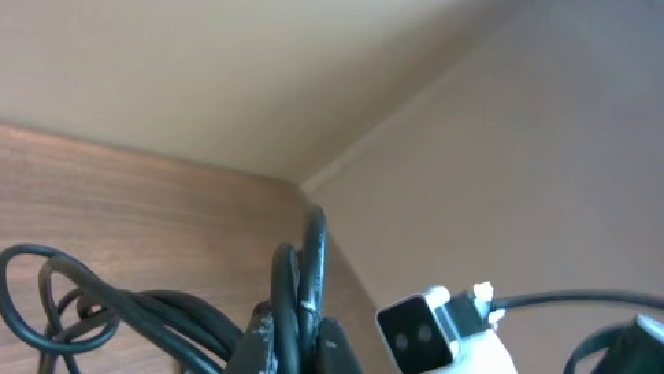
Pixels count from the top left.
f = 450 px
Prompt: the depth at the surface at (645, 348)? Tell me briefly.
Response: The depth is 241mm.

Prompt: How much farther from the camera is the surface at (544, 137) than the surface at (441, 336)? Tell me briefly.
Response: 588mm behind.

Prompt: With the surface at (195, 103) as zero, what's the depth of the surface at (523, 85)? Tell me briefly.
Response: That's about 277mm.

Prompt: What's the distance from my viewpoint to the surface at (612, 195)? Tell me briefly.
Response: It's roughly 785mm from the lens.

